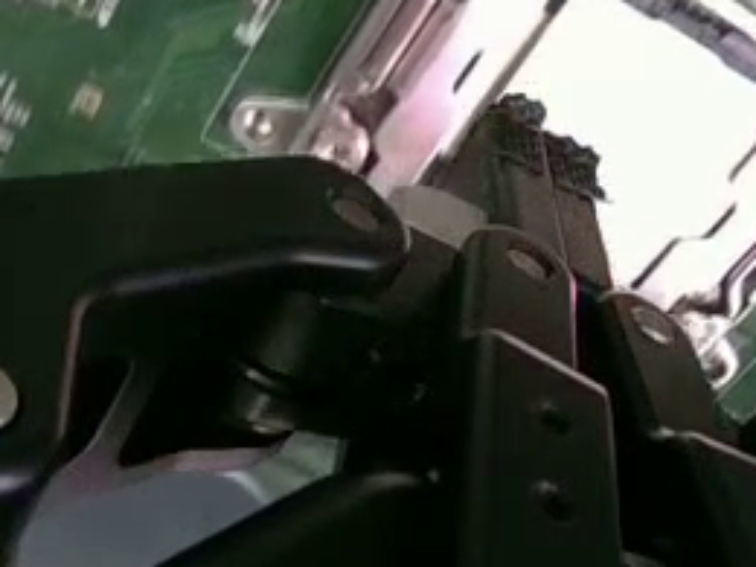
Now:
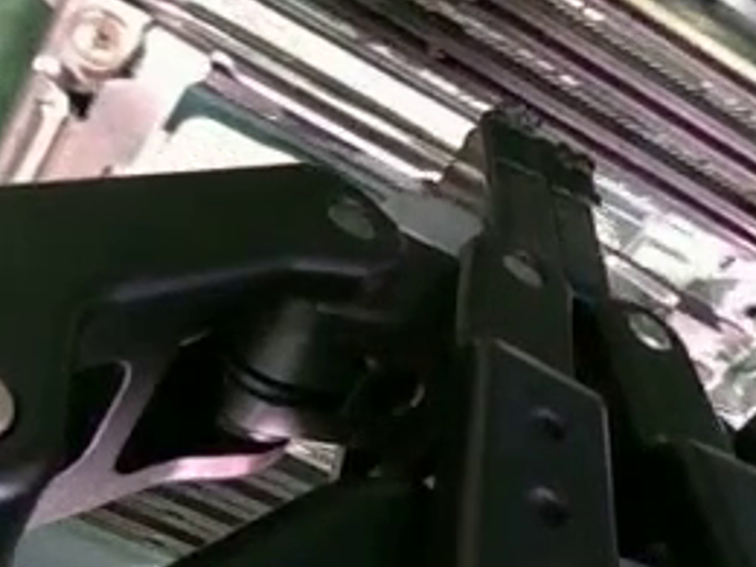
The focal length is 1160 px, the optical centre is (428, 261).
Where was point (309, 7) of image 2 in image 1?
out of view
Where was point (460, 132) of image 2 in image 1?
out of view
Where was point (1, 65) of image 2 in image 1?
out of view
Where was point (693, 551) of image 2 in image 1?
on the gripper
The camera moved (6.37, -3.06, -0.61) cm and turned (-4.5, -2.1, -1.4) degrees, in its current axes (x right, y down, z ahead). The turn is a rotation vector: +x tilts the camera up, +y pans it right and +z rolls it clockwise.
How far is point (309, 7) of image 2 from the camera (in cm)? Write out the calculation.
In image 1: out of view, so can't triangulate
Depth by eye ≈ 16.4 cm
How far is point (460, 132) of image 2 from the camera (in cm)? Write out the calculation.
In image 1: out of view, so can't triangulate
Depth by eye ≈ 17.4 cm
